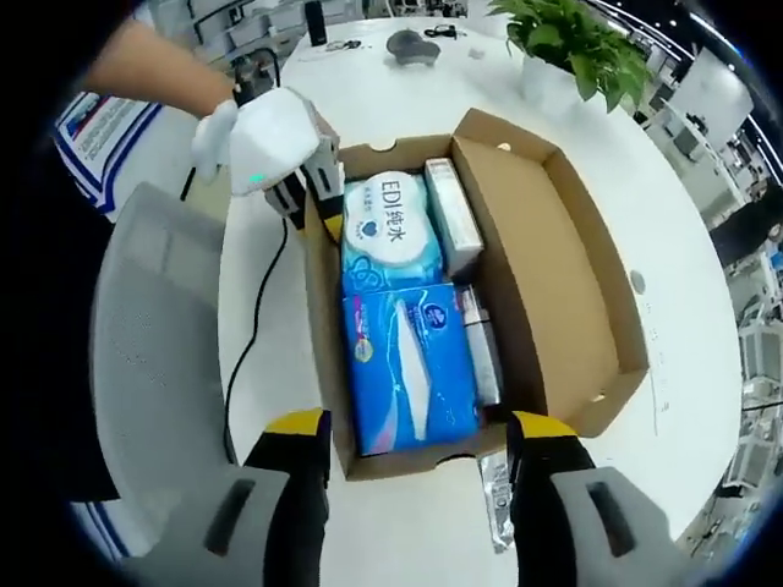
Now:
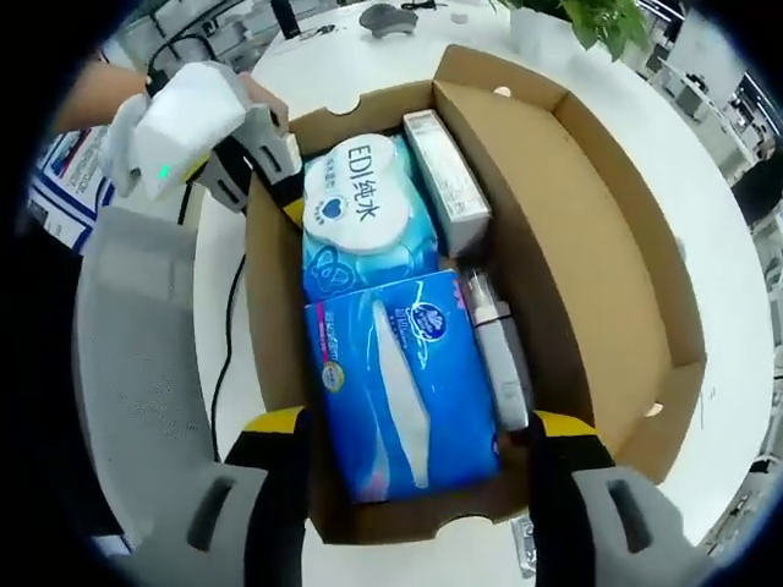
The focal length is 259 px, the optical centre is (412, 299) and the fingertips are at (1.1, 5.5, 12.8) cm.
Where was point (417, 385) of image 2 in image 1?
[425, 360]
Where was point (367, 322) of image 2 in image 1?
[391, 313]
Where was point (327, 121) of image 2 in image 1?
[367, 155]
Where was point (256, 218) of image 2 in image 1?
[309, 225]
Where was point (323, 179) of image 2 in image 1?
[362, 203]
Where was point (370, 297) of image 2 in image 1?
[394, 297]
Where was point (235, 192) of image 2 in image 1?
[287, 200]
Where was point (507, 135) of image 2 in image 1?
[501, 188]
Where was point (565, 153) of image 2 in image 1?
[546, 202]
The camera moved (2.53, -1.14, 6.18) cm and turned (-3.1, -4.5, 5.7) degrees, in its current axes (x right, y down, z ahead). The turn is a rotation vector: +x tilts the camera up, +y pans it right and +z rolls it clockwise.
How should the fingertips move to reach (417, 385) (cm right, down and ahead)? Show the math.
In image 1: (425, 360)
Lens distortion: small
With the camera's turn undone = (425, 360) rotated by (3.1, 4.5, -5.7) degrees = (451, 343)
Parallax in y = 343 - 385 = -42 px
Pixels from centre = 343 - 299 = 44 px
Depth = (focal length * move down - pixels from centre * move ahead) / parallax = (259 * (-1.14) - 44 * 6.18) / (-42) = (-295.26 - 271.92) / (-42) = -567.18 / (-42) = 13.5 cm
Right of the camera ≈ 0.3 cm
Down from the camera ≈ 4.7 cm
From the fingertips = (right, down, depth) - fingertips = (0.3, 4.7, 13.5) - (1.1, 5.5, 12.8) = (-0.8, -0.8, 0.7) cm
Between the fingers? maybe
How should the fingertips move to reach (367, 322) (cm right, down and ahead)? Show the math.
In image 1: (391, 313)
Lens distortion: small
With the camera's turn undone = (391, 313) rotated by (3.1, 4.5, -5.7) degrees = (412, 300)
Parallax in x = 412 - 367 = 45 px
Pixels from centre = 412 - 412 = 0 px
Depth = (focal length * move right - pixels from centre * move ahead) / parallax = (259 * 2.53 - 0 * 6.18) / 45 = (655.27 - 0) / 45 = 655.27 / 45 = 14.6 cm
Right of the camera = (x - centre x) * depth / focal length = (367 - 412) * 14.6 / 259 = -2.5 cm
Down from the camera = (y - centre y) * depth / focal length = (322 - 299) * 14.6 / 259 = 1.3 cm
From the fingertips = (right, down, depth) - fingertips = (-2.5, 1.3, 14.6) - (1.1, 5.5, 12.8) = (-3.6, -4.2, 1.8) cm
Between the fingers? no
